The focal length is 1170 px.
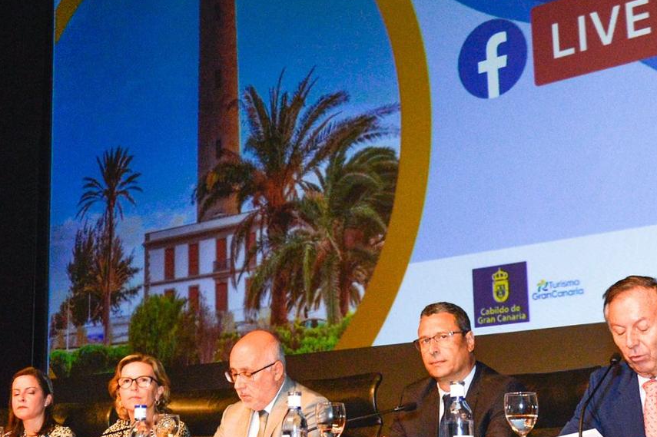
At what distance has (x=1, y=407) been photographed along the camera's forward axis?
18.3 ft

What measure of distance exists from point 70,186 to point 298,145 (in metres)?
1.41

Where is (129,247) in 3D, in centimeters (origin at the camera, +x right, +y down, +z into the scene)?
(-89, 13, 519)

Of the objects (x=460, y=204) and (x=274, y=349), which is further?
(x=460, y=204)

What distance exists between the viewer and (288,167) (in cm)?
468

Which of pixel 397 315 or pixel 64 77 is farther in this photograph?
pixel 64 77

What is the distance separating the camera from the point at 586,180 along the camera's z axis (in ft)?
12.7

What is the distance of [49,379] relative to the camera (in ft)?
17.6

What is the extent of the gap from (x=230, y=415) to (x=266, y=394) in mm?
340

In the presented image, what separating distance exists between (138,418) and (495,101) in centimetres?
201

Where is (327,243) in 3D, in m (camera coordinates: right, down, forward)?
(0.00, 0.10, 4.52)

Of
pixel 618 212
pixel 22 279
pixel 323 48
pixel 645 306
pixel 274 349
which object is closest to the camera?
pixel 645 306

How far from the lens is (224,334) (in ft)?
15.7

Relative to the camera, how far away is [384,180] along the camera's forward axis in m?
4.39

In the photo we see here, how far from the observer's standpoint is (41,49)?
584cm

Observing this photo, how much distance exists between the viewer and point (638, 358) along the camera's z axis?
2459 millimetres

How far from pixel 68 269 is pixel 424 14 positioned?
2131mm

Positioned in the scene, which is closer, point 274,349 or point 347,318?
point 274,349

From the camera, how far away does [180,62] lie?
5.17 m

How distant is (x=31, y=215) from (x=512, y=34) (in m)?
2.68

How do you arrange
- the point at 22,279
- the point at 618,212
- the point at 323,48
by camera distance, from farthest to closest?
the point at 22,279 > the point at 323,48 > the point at 618,212

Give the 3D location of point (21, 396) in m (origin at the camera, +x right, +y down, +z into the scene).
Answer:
(-1.00, 0.58, 3.80)

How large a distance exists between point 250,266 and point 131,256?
0.69 m
